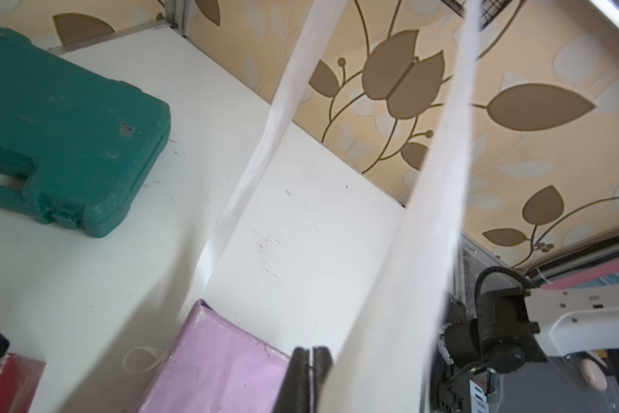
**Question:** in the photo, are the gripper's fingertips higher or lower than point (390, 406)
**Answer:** higher

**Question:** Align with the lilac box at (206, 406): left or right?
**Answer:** left

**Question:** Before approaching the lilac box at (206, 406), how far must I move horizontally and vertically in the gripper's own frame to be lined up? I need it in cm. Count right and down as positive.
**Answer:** -8.3, 13.3

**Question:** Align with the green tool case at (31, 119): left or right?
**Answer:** left

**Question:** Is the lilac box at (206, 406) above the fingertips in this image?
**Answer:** no

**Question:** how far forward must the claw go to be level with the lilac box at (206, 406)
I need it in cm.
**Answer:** 5.8

